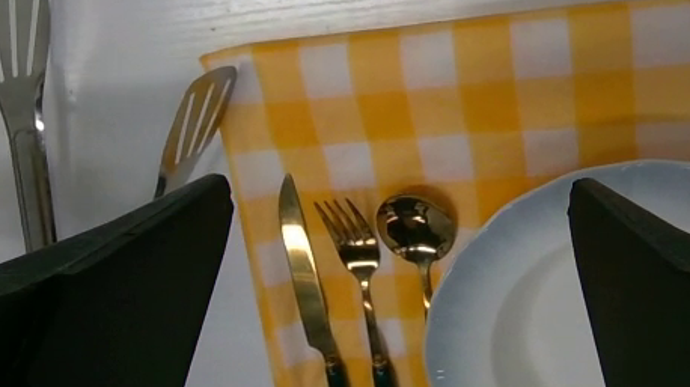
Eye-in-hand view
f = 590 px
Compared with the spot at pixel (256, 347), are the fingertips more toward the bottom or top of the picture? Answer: top
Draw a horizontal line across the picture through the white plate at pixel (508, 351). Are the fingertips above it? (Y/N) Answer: Y
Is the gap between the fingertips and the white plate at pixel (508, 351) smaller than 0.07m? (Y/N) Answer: N
